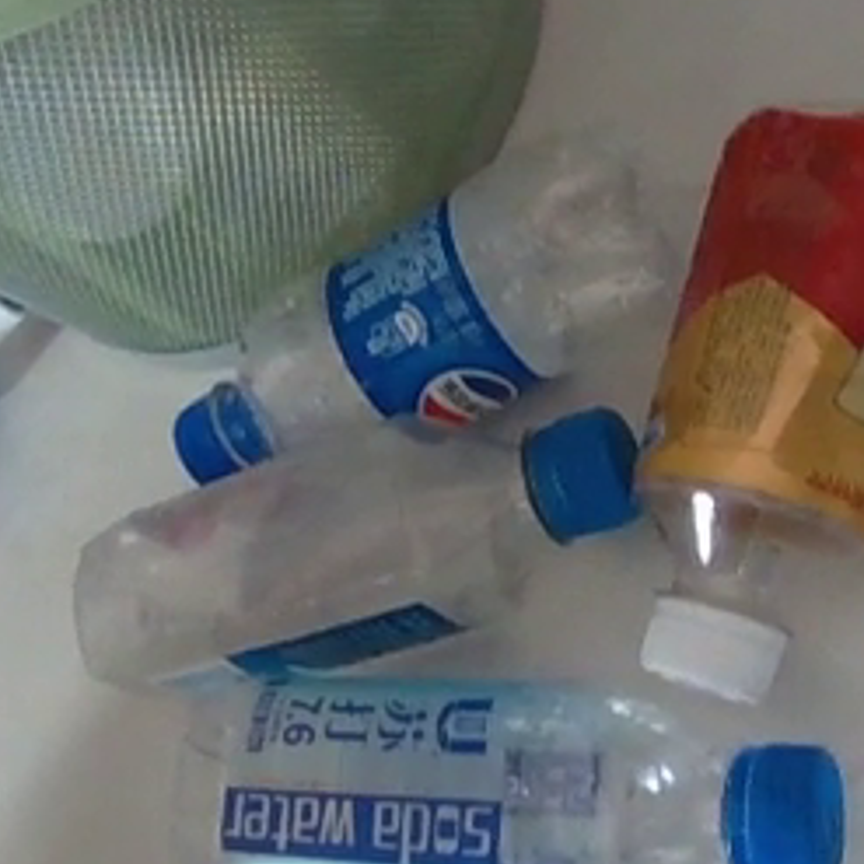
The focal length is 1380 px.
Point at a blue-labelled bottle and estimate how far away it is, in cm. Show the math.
Pixel: (477, 802)
Edge pixels: (178, 772), (840, 832)
Span in the image = √((840 − 178)² + (832 − 772)²) = 665 px
Real span ≈ 16.1 cm
Depth = focal length × real span ÷ span in the image = 1380 × 16.1 ÷ 665 = 33.4 cm
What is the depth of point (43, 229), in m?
0.36
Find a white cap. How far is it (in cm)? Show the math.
Pixel: (711, 648)
Edge pixels: (648, 627), (777, 670)
Span in the image = √((777 − 648)² + (670 − 627)²) = 136 px
Real span ≈ 3.0 cm
Depth = focal length × real span ÷ span in the image = 1380 × 3.0 ÷ 136 = 30.4 cm
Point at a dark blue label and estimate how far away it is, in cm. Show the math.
Pixel: (425, 351)
Edge pixels: (377, 245), (470, 421)
Span in the image = √((470 − 377)² + (421 − 245)²) = 199 px
Real span ≈ 5.3 cm
Depth = focal length × real span ÷ span in the image = 1380 × 5.3 ÷ 199 = 36.8 cm
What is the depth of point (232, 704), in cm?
35.7
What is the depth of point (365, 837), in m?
0.32
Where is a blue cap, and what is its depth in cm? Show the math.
Pixel: (781, 788)
Edge pixels: (722, 820), (844, 820)
Span in the image = 844 − 722 = 122 px
Real span ≈ 2.7 cm
Depth = focal length × real span ÷ span in the image = 1380 × 2.7 ÷ 122 = 30.5 cm
